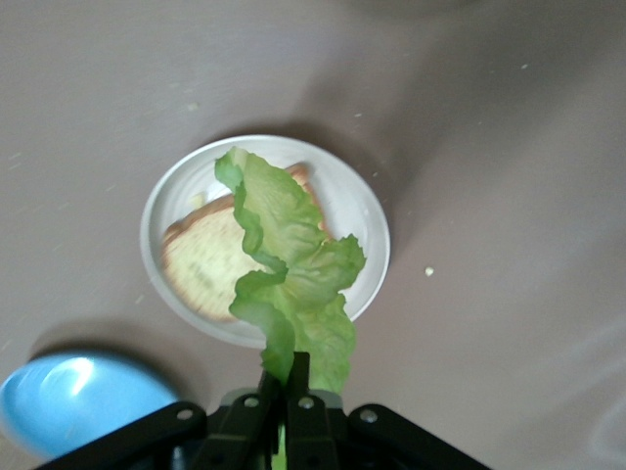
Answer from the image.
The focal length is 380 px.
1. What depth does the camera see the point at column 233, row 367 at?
415 millimeters
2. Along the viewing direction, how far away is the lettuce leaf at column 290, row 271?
164 millimeters
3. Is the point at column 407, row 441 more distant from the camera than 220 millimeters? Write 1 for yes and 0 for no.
0
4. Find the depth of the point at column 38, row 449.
454 millimeters
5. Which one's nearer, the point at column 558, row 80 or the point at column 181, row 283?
the point at column 558, row 80
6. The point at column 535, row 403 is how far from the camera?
436 millimeters
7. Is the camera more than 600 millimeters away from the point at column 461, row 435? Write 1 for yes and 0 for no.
0
